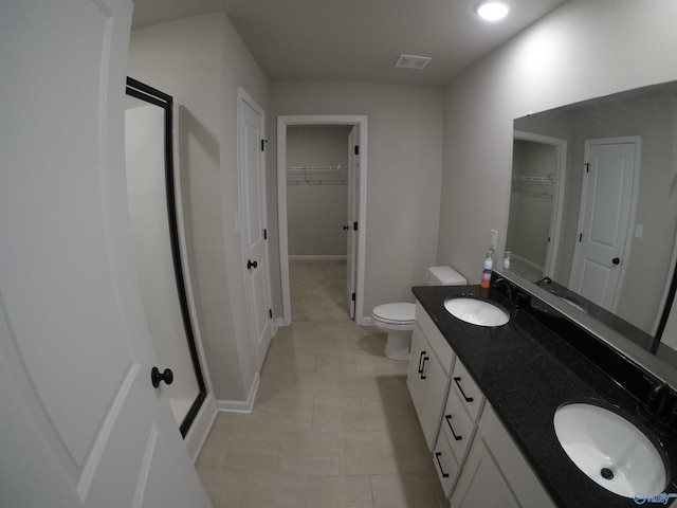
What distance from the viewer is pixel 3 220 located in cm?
39

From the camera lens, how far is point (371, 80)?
2330mm

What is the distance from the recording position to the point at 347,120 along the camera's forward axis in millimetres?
2436

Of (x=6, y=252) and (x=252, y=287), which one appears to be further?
(x=252, y=287)

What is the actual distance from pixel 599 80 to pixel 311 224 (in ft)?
13.7

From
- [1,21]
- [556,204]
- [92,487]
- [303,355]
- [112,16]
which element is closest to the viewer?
[1,21]

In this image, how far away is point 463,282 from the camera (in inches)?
83.0

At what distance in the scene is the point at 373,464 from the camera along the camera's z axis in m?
1.53

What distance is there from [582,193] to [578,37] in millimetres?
688

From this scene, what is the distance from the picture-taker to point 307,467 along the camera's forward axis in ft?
4.98

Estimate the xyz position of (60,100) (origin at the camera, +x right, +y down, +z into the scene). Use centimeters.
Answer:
(-53, -29, 51)

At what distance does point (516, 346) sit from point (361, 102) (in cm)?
225

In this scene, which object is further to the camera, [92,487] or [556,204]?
[556,204]

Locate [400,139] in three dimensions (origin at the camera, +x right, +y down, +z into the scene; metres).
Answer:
(0.58, -1.08, 2.52)

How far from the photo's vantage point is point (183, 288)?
1597mm

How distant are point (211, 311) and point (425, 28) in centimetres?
207

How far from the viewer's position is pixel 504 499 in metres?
0.86

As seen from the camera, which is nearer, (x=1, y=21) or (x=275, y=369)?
(x=1, y=21)

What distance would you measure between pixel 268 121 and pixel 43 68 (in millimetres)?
2149

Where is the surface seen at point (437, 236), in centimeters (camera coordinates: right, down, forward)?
(101, -18, 274)

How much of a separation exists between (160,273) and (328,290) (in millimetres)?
2490

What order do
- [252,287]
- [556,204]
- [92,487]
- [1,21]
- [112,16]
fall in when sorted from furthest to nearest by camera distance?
1. [252,287]
2. [556,204]
3. [112,16]
4. [92,487]
5. [1,21]

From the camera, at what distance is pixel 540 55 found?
138 cm
